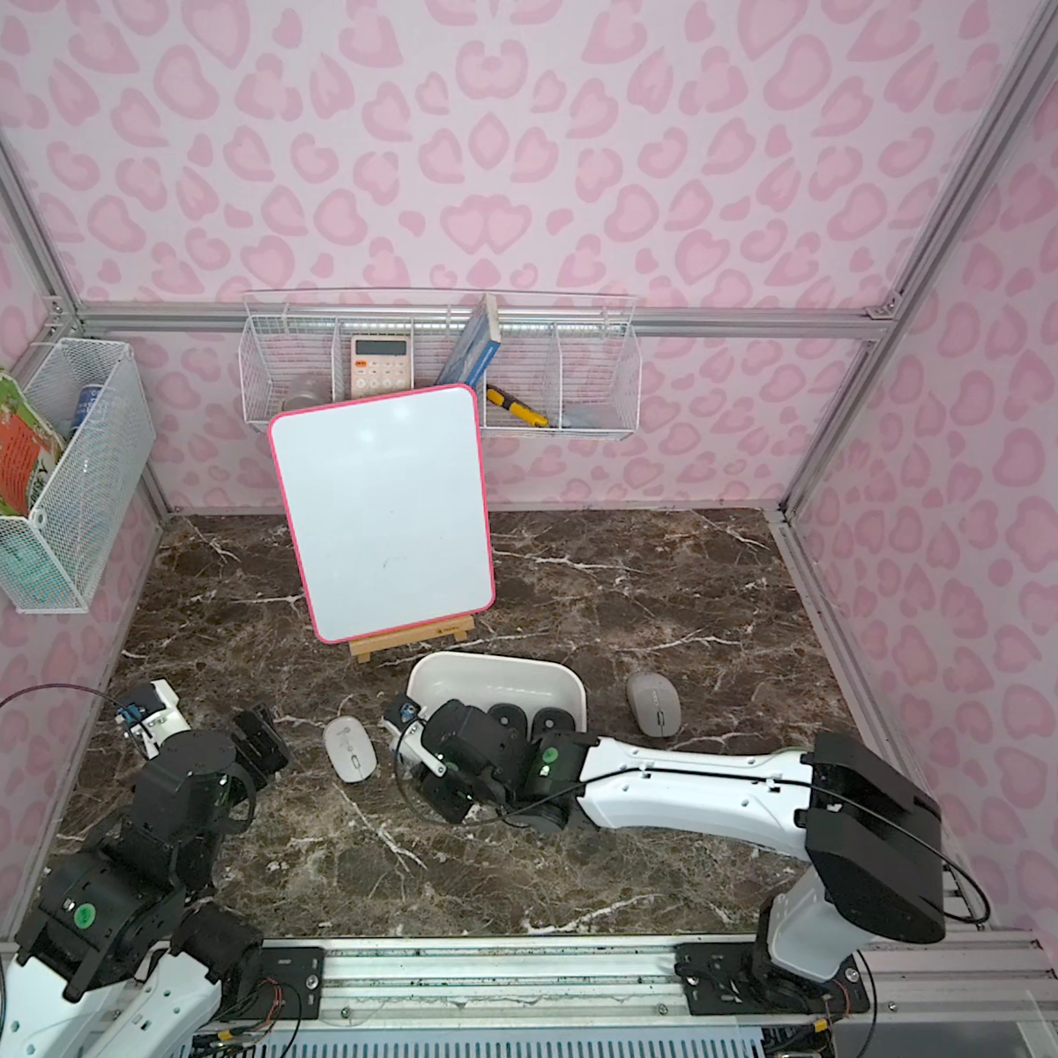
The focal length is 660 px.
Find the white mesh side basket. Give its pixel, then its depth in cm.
(55, 559), 74.7 cm
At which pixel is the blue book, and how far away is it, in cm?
(474, 350), 89.2 cm
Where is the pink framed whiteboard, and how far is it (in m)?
(380, 543), 0.953 m
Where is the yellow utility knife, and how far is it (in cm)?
(520, 410), 99.4 cm
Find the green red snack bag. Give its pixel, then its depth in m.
(4, 444), 0.756 m
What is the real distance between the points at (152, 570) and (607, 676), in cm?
80.1
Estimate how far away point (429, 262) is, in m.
0.931
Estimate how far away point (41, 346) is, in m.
0.892
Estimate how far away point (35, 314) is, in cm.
91.0
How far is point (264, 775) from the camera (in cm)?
62.3
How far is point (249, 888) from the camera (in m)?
0.821
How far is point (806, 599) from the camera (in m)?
1.122
